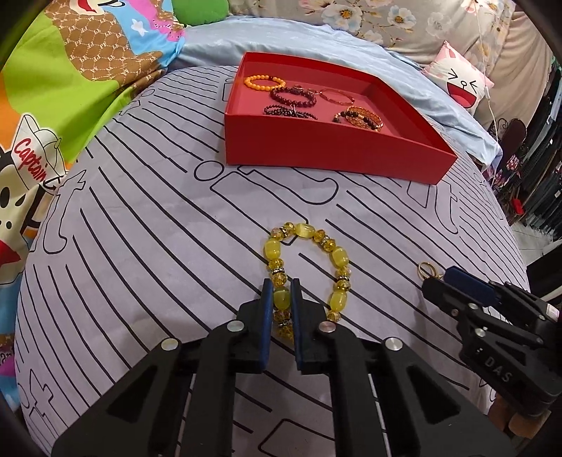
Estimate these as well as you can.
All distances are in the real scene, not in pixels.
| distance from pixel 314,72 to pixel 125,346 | 16.5 inches |
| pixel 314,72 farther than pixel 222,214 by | 5.7 inches |
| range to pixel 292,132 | 5.8 inches |
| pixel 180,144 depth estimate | 7.2 inches |
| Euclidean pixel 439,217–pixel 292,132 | 7.0 inches |
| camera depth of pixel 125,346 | 3.5 inches |
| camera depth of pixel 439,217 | 7.4 inches |
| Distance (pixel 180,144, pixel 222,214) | 3.8 inches |
